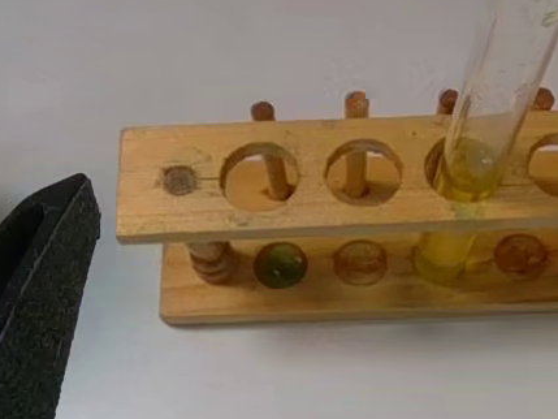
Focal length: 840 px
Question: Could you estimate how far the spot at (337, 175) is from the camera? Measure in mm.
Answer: 253 mm

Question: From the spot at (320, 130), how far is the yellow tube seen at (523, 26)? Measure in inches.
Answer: 3.7 in

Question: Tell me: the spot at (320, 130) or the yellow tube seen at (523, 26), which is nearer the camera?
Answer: The yellow tube seen at (523, 26)

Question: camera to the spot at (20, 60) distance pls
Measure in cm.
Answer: 38.9 cm

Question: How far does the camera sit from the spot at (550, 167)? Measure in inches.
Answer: 9.8 in

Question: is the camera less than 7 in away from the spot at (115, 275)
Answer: No

